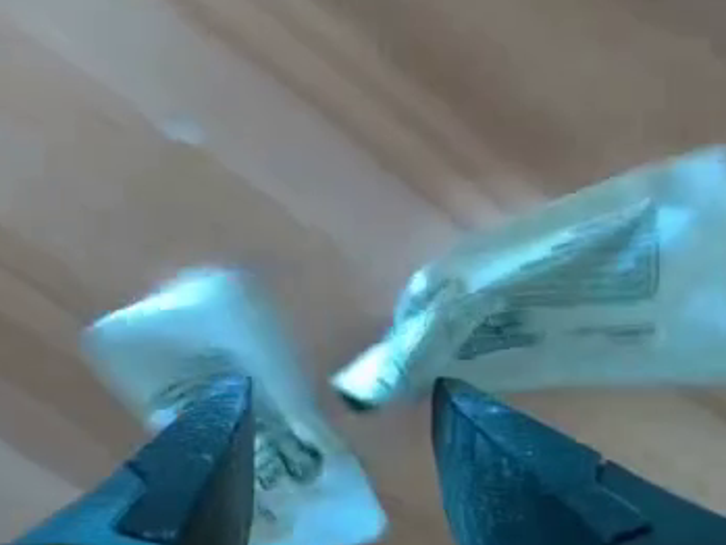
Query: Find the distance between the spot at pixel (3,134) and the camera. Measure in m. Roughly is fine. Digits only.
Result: 0.11
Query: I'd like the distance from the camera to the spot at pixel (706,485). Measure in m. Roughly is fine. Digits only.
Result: 0.12
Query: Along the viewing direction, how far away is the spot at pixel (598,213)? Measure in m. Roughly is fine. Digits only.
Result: 0.10
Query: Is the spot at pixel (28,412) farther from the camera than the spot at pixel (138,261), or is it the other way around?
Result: spot at pixel (28,412)
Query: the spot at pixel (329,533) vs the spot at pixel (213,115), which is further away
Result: spot at pixel (329,533)
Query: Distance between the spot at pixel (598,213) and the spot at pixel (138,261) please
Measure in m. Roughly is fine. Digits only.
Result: 0.07
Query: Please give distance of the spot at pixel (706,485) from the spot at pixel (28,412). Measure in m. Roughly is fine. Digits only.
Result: 0.13
